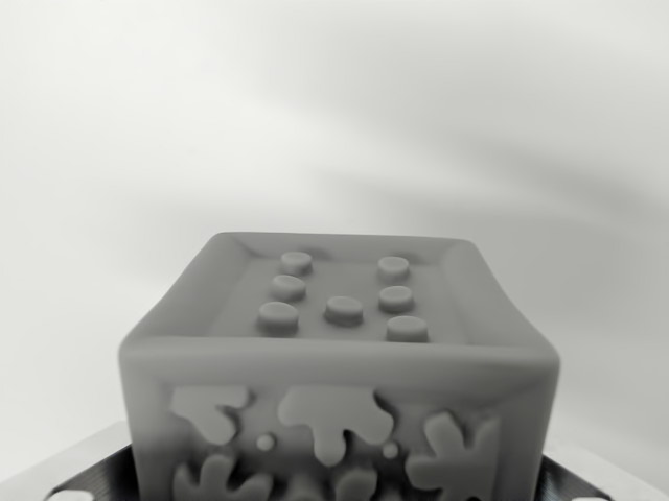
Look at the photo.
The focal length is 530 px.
Query: Point (192,170) is how far from the camera?
Result: 8.6 inches
Query: What's the depth of point (366,63) in this frame?
Result: 8.2 inches
Query: If I'm looking through this camera, how far away is point (532,166)?
Result: 8.6 inches
Query: Would point (398,447) be farther from the viewpoint than point (308,183)? True or false?
Result: false
Query: Is point (156,404) out past 4 inches from the camera? True or false?
Result: false
Query: How far into the scene is point (46,349), counting from the camera?
Result: 9.5 inches
